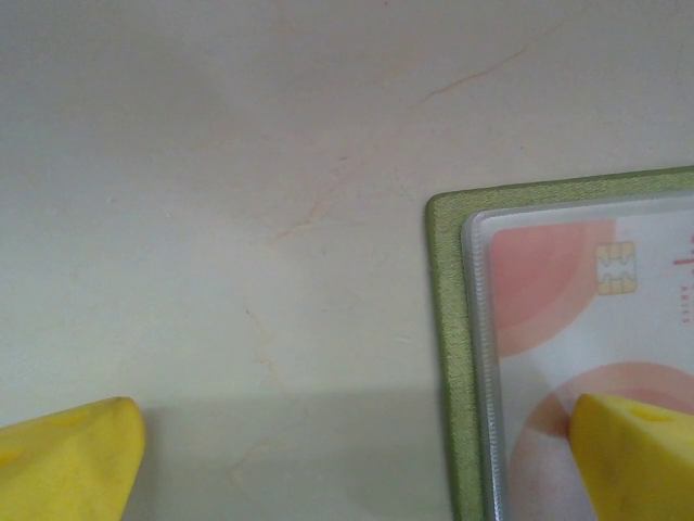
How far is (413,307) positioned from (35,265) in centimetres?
9.1

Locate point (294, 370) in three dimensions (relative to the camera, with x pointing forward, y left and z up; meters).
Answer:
(0.102, 0.013, -0.026)

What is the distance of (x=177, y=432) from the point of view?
10.3 cm

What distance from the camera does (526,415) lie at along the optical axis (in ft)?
0.313

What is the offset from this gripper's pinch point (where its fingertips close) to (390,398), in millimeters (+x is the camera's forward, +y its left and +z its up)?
(9, -9, 2)

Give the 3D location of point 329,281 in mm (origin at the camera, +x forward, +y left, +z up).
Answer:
(101, 4, -5)

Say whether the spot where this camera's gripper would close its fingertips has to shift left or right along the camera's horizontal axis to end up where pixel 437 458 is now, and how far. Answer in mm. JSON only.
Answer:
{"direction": "right", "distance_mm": 20}

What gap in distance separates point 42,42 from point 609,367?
0.149 m

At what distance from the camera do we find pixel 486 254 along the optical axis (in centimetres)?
9.4

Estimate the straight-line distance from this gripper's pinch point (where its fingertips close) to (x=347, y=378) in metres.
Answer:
0.011

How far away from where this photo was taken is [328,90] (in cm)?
9.9

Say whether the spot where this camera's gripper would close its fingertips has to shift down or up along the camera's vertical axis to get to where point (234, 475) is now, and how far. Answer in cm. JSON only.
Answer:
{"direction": "down", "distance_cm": 1.8}

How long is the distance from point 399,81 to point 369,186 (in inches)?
1.00

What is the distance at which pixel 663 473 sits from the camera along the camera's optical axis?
0.067 meters

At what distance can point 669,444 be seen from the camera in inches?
2.65

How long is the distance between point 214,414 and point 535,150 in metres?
0.099

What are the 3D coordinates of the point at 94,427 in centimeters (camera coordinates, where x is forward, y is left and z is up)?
(7.9, 4.7, -3.1)

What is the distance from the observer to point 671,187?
0.309ft

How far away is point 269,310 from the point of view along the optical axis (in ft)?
0.333

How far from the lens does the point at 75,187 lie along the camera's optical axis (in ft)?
0.330

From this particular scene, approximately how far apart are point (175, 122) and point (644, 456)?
115 mm

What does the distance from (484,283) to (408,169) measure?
3.1 centimetres
